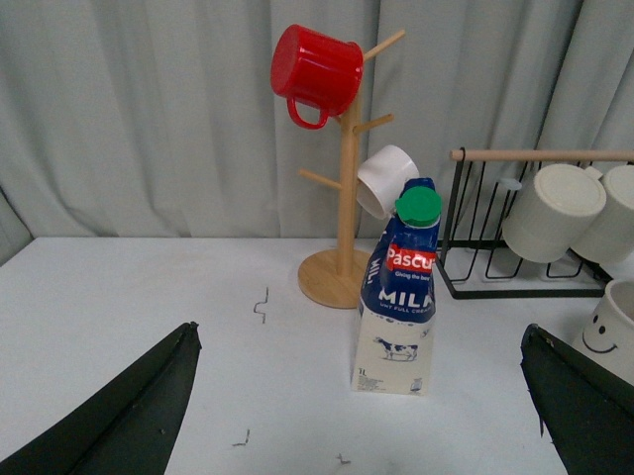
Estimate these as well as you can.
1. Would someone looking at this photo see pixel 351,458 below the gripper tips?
Yep
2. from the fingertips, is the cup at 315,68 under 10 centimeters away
Nope
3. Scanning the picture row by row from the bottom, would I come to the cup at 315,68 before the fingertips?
Nope
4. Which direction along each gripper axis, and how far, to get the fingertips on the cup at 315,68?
Left: 1.0 centimeters / up: 2.8 centimeters / forward: 31.4 centimeters
